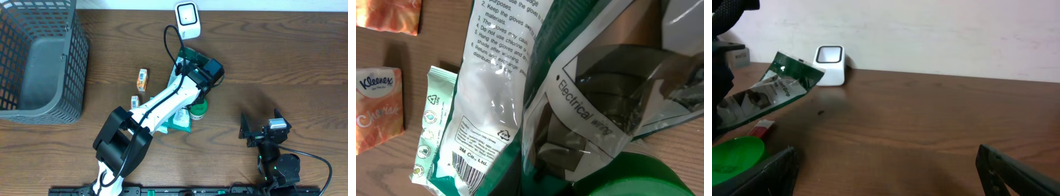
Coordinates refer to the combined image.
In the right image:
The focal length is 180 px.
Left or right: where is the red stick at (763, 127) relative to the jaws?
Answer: left
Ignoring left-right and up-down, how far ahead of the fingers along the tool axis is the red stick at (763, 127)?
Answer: 210 millimetres
